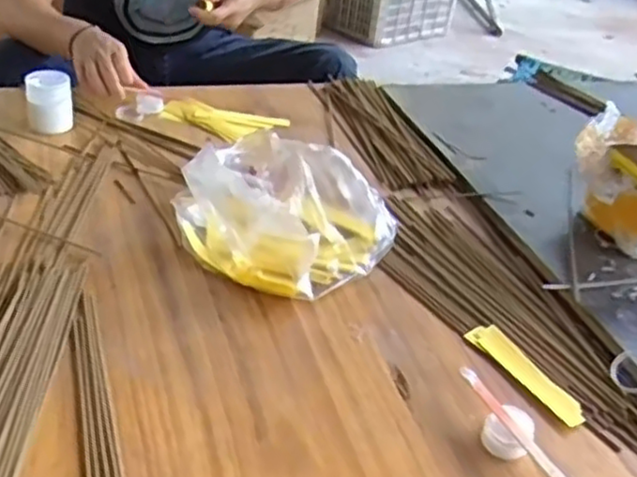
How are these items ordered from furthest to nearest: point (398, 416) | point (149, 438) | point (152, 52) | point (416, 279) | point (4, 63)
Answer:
point (152, 52) > point (4, 63) > point (416, 279) > point (398, 416) > point (149, 438)

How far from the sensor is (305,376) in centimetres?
60.6

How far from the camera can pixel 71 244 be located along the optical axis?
2.282 feet

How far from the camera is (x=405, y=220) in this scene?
816 millimetres

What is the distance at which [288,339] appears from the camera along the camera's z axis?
0.64m

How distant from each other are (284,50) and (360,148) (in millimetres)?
447

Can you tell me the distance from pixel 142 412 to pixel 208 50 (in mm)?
983

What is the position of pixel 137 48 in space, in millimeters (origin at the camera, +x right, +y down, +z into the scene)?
(-330, -348, 1266)

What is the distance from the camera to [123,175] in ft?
2.68

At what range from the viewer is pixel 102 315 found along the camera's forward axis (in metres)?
0.62

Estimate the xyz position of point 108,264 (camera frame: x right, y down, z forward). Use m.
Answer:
(-0.205, 0.026, 0.683)

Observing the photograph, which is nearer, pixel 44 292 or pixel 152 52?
pixel 44 292

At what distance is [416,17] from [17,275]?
2209 mm

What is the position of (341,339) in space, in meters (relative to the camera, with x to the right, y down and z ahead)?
(0.020, 0.092, 0.648)

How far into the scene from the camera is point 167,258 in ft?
2.33

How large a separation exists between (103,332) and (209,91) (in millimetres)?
553

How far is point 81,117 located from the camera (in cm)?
91.9

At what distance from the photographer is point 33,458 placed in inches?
19.68

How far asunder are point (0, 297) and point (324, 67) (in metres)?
0.78

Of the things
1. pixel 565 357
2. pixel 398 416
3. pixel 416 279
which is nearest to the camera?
pixel 398 416

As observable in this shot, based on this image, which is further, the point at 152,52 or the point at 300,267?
the point at 152,52

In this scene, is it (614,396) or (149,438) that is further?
(614,396)

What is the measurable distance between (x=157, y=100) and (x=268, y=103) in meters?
0.17
